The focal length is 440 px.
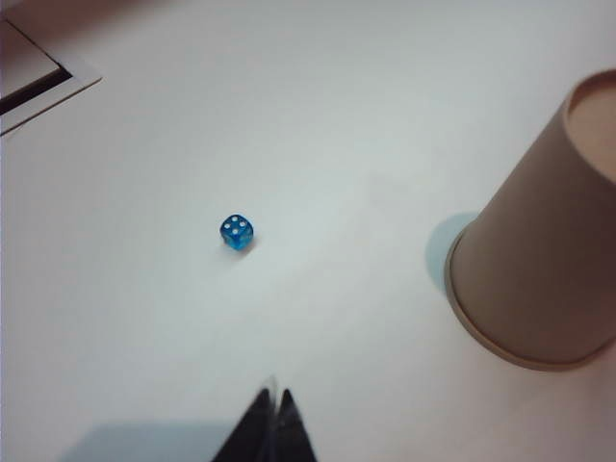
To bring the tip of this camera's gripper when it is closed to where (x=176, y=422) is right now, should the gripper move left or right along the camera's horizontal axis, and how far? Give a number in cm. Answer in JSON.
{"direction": "left", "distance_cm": 4.4}

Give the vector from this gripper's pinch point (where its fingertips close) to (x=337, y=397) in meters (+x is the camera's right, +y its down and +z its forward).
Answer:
(0.018, 0.027, 0.077)

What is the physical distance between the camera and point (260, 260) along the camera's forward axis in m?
0.205

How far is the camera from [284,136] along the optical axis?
0.814 feet

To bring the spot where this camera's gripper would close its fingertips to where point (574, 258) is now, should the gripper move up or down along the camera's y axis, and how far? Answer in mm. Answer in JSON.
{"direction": "up", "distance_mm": 30}

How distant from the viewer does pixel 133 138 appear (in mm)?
248

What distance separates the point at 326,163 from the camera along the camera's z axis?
237mm

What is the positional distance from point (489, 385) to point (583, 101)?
109 millimetres

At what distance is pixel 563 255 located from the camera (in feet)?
0.432

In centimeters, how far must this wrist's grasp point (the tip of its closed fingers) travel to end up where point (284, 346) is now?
8.9

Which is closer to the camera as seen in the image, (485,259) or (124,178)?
(485,259)

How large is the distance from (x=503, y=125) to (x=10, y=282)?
0.871ft

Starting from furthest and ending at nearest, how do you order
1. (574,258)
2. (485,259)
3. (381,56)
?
(381,56), (485,259), (574,258)

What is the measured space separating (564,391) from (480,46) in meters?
0.220

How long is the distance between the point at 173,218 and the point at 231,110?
0.263ft

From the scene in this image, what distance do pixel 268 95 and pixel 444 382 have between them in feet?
0.617

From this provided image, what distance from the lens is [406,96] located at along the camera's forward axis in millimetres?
265

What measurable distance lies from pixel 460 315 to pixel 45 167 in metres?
0.224

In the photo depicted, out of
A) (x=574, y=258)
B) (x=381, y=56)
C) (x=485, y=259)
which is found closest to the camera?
(x=574, y=258)

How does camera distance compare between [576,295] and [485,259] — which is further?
[485,259]

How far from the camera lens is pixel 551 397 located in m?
0.171

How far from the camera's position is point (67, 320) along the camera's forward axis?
0.190 metres

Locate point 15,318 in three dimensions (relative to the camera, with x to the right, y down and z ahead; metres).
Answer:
(-0.130, 0.037, 0.190)

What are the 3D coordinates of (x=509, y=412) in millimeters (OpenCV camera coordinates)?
(74, 69, 168)

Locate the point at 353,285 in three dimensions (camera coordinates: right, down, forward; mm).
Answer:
(17, 24, 198)

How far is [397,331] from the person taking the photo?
0.610ft
